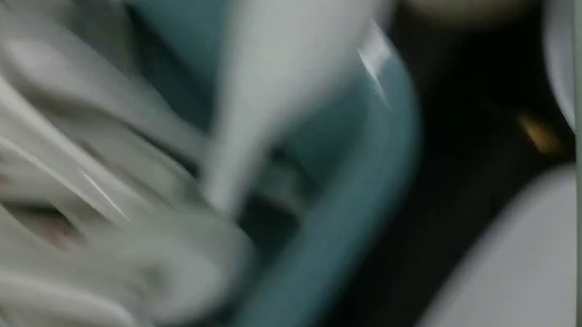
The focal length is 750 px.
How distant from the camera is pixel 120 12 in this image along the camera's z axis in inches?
10.75

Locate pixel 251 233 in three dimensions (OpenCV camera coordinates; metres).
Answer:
(-0.014, 0.026, 0.270)

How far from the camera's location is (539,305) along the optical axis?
272 millimetres

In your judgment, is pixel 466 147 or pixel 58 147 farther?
pixel 466 147

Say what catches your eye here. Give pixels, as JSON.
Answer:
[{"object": "teal tub", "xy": [319, 253]}]

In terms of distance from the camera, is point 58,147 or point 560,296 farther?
point 560,296

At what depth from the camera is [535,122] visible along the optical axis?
28.2 centimetres

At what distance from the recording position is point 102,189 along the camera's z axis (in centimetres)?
23.8

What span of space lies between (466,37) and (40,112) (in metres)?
0.16

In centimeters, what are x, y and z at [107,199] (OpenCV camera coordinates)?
(-5.8, 1.2, 23.8)

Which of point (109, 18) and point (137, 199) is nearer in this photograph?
point (137, 199)

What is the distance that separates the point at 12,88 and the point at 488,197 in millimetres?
169

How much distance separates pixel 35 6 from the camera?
261mm

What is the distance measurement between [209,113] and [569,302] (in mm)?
151

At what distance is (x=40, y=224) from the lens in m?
0.24

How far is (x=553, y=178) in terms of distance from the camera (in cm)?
27.9

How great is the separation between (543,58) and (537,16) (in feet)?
0.05

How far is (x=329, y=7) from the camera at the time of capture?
0.636 ft
